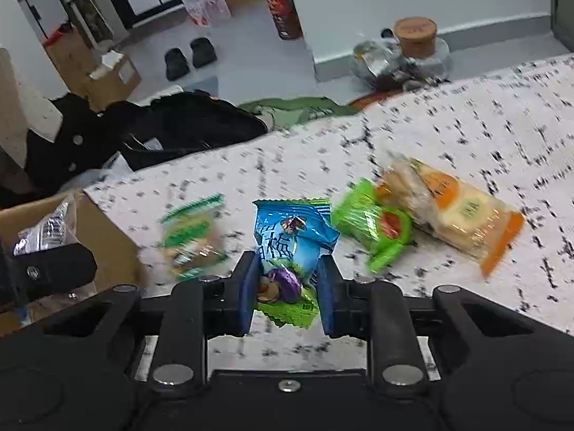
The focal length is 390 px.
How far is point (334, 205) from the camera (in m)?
0.301
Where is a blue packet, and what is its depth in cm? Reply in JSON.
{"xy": [294, 232], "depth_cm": 14.5}
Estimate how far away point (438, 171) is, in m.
0.253
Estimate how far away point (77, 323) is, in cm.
7.2
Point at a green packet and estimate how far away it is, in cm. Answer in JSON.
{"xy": [384, 230], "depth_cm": 24.0}
